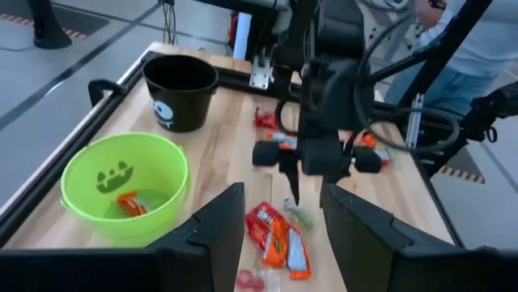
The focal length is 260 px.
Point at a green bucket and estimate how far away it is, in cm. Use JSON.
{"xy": [132, 161], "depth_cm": 41.0}
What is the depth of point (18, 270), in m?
0.04
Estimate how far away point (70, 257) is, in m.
0.04
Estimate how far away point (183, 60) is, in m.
0.58
